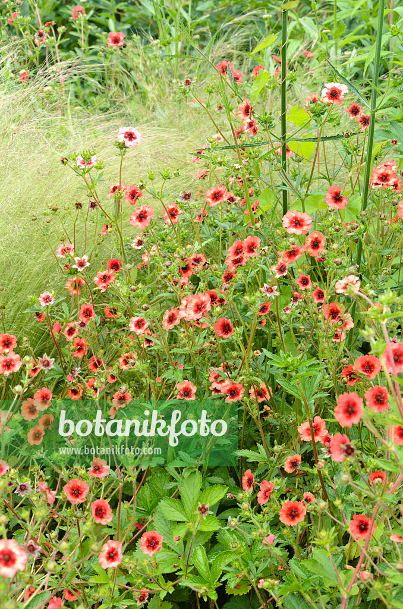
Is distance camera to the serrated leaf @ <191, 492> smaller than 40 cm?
nope
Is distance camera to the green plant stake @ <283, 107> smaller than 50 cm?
nope
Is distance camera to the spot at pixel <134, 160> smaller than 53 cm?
nope
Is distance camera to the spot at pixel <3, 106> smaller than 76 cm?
nope
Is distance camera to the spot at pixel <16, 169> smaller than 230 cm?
yep
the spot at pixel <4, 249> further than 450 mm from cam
yep
